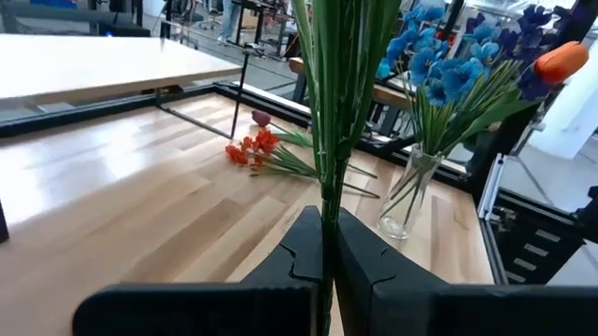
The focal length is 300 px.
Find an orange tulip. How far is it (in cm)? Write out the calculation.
Location: (559, 63)
Edges: (554, 51), (571, 74)
Size in pixels = sqrt((571 - 554)^2 + (74 - 51)^2) = 29 px
Actual size: about 3.0 cm
Distance = focal length * actual size / size in pixels = 300 * 3.0 / 29 = 31.0 cm
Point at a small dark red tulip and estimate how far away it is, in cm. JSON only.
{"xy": [260, 117], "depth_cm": 72.0}
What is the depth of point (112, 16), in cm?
314.7
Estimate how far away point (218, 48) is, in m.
5.023
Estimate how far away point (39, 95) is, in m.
0.271
